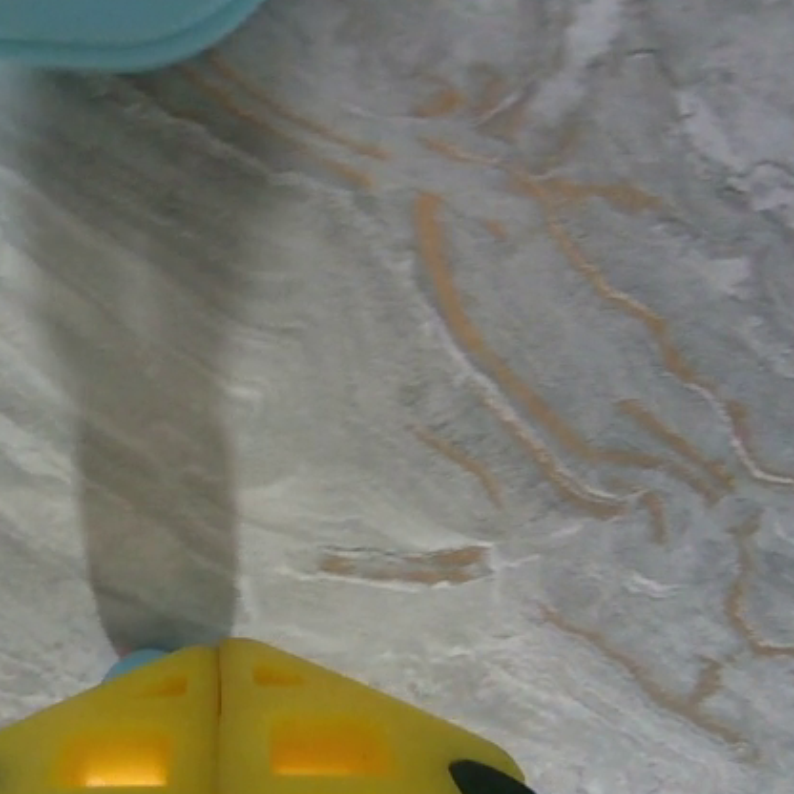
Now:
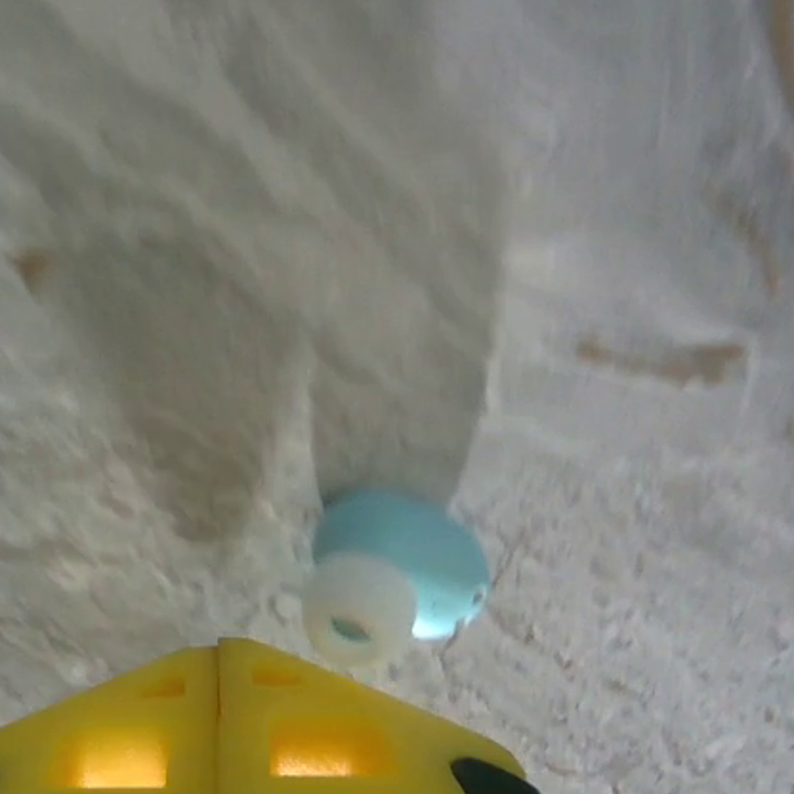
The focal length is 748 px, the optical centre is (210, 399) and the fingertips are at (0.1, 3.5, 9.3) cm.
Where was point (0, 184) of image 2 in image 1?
out of view
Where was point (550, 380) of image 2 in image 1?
[302, 591]
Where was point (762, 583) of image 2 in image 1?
[557, 747]
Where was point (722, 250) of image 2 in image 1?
[440, 473]
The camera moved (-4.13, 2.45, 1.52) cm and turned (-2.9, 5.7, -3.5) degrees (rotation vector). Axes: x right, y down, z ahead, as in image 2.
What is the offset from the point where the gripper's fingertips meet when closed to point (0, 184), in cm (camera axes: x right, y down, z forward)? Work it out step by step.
In image 1: out of view, so can't triangulate
Estimated depth ≈ 7.7 cm
Right of the camera = (x − centre x) × depth / focal length = (0 − 210) × 7.7 / 748 = -2.2 cm
Down from the camera = (y − centre y) × depth / focal length = (184 − 399) × 7.7 / 748 = -2.2 cm
From the fingertips = (right, down, depth) − fingertips = (-2.2, -2.2, 7.7) − (0.1, 3.5, 9.3) = (-2.3, -5.7, -1.6) cm
Would the fingertips close on that exact spot? no
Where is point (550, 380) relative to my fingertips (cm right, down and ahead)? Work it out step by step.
In image 1: (302, 591)
Lens distortion: small
Without the rotation = (302, 591) rotated by (2.9, -5.7, 3.5) degrees = (216, 553)
Shift in x = 216 − 550 = -334 px
Pixels from centre = 216 − 210 = 6 px
Depth = (focal length × move right − pixels from centre × move ahead) / shift = (748 × (-4.13) − 6 × 1.52) / (-334) = (-3089.24 − 9.12) / (-334) = -3098.36 / (-334) = 9.3 cm
Right of the camera = (x − centre x) × depth / focal length = (550 − 210) × 9.3 / 748 = 4.2 cm
Down from the camera = (y − centre y) × depth / focal length = (380 − 399) × 9.3 / 748 = -0.2 cm
From the fingertips = (right, down, depth) − fingertips = (4.2, -0.2, 9.3) − (0.1, 3.5, 9.3) = (4.1, -3.7, 0.0) cm
Would the fingertips close on that exact spot? no
